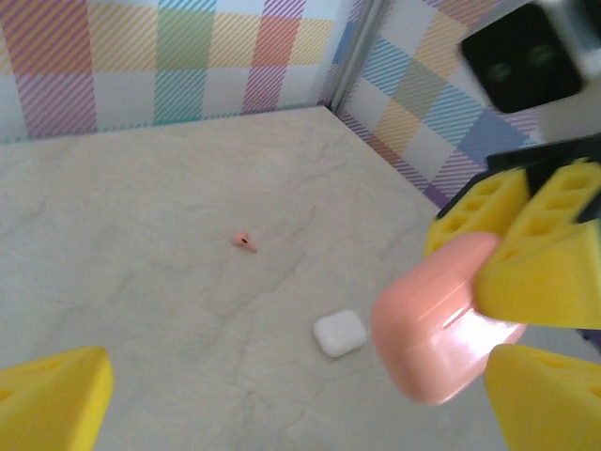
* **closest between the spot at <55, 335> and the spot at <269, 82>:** the spot at <55, 335>
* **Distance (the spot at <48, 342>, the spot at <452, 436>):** 40.3 cm
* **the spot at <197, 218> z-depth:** 47.8 cm
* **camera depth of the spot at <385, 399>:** 38.6 cm
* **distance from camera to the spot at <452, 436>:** 38.0 cm
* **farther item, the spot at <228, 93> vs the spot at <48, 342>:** the spot at <228, 93>
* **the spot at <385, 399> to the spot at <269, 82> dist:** 58.1 cm
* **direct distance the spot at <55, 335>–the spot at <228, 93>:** 48.5 cm
